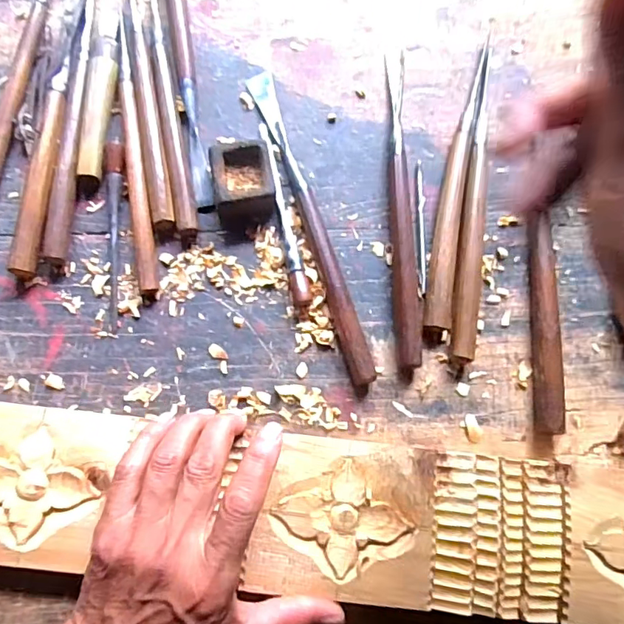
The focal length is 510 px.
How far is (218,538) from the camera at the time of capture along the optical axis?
267 mm

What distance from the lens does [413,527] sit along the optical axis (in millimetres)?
325

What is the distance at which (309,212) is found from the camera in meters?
0.387

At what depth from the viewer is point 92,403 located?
0.352 metres

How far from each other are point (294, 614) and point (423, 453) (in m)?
0.129

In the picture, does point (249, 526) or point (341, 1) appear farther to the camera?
point (341, 1)

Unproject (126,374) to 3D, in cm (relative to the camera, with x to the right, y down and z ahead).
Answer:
(-13.7, 4.6, 36.1)

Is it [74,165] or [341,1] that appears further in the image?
[341,1]

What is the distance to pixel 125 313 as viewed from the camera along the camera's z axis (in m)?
0.367

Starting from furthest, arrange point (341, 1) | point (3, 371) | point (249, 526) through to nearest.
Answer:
1. point (341, 1)
2. point (3, 371)
3. point (249, 526)

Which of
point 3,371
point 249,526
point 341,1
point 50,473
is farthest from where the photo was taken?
point 341,1

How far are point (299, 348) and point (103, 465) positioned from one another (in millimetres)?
156

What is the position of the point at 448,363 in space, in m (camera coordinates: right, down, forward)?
(0.099, 0.039, 0.380)

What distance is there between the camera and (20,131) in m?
0.380

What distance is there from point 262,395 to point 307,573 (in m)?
0.120

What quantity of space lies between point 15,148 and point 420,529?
408mm

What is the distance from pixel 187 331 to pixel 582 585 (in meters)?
0.310

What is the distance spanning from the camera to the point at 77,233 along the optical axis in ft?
1.248

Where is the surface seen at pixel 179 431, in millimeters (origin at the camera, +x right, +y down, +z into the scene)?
(-82, 74, 306)

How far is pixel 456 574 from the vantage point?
32.5cm

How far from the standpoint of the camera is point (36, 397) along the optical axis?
346mm

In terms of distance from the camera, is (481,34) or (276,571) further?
(481,34)

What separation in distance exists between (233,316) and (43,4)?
30.6 cm
